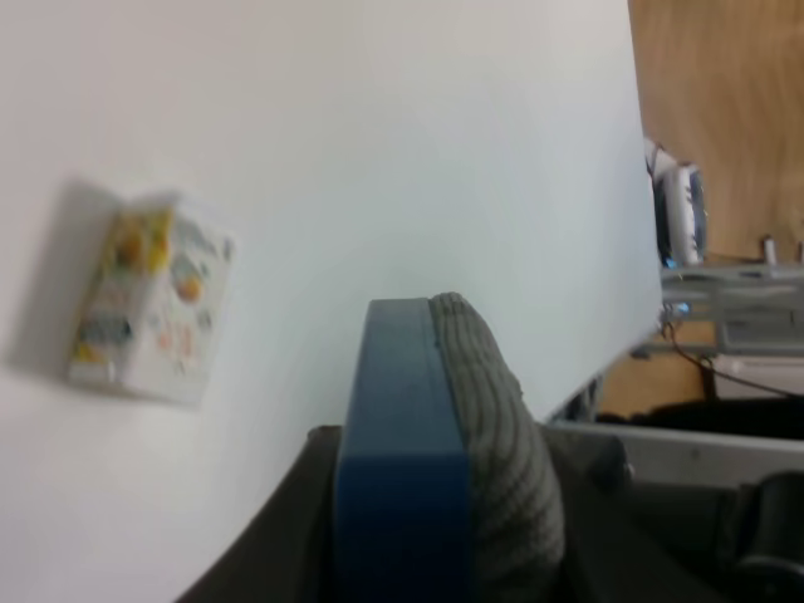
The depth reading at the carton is 29.6cm.
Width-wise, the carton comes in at 5.3cm.
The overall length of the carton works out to 8.2cm.
